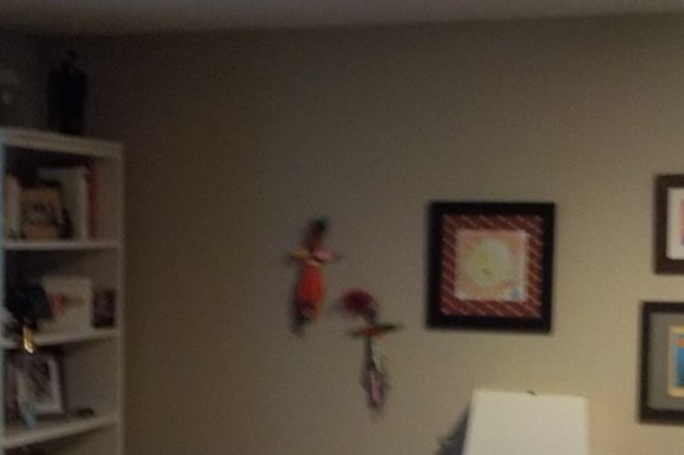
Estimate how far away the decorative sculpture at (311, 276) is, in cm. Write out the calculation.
Endpoints: (310, 221), (312, 323)
True span ≈ 34.8 cm
Span in the image = √((312 - 310)² + (323 - 221)²) = 102 px
Focal length ≈ 1550 px
Distance = focal length · true span / span in the image = 1550 · 34.8 / 102 = 528.8 cm
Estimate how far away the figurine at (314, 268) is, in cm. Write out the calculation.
Endpoints: (311, 220), (313, 323)
True span ≈ 34.8 cm
Span in the image = √((313 - 311)² + (323 - 220)²) = 103 px
Distance = focal length · true span / span in the image = 1550 · 34.8 / 103 = 523.7 cm
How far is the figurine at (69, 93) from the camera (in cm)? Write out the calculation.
Endpoints: (72, 51), (66, 134)
True span ≈ 27.3 cm
Span in the image = √((72 - 66)² + (134 - 51)²) = 83 px
Distance = focal length · true span / span in the image = 1550 · 27.3 / 83 = 509.8 cm
